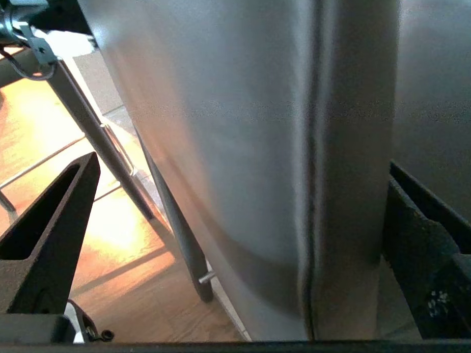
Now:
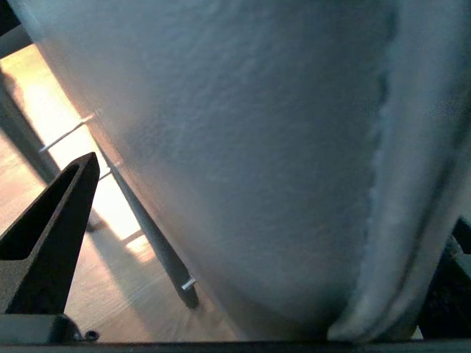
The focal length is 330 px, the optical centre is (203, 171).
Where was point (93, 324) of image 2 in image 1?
out of view
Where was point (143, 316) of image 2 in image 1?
out of view
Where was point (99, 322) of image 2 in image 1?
out of view
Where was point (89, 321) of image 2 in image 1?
out of view
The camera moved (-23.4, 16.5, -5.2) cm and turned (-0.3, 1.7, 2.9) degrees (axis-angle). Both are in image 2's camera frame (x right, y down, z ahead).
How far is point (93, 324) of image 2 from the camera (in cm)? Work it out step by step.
Same point in image 1: out of view, so can't triangulate
Depth ≈ 77.3 cm
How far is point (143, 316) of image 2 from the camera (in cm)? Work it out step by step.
Same point in image 1: out of view, so can't triangulate
Depth ≈ 76.1 cm
